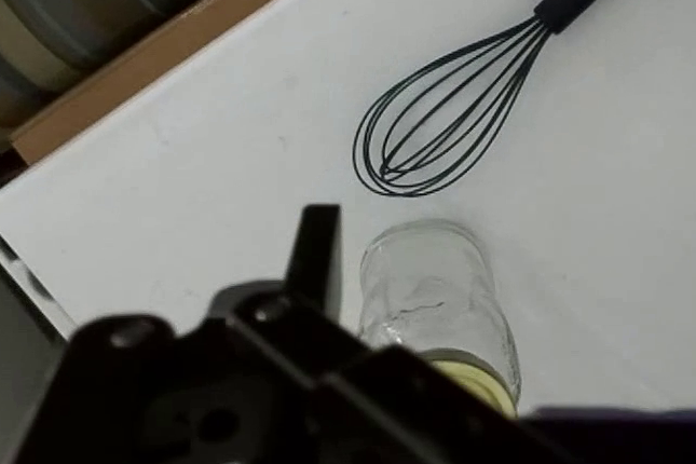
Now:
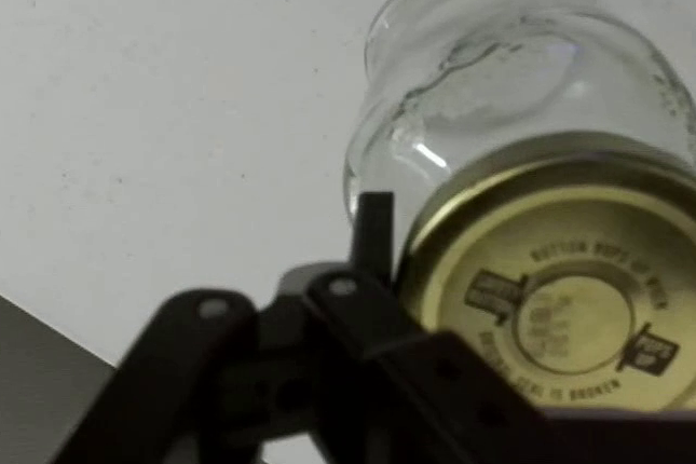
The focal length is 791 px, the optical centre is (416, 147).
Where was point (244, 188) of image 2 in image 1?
hidden
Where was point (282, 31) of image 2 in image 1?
hidden
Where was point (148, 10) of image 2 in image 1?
[244, 204]
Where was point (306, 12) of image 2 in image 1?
hidden
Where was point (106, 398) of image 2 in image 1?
on the gripper
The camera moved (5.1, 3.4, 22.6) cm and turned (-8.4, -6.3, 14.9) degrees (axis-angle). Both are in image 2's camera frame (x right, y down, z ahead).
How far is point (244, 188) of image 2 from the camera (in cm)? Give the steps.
In image 1: hidden, so can't triangulate
Depth ≈ 33.2 cm
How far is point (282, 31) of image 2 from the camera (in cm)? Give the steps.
In image 1: hidden, so can't triangulate
Depth ≈ 30.6 cm
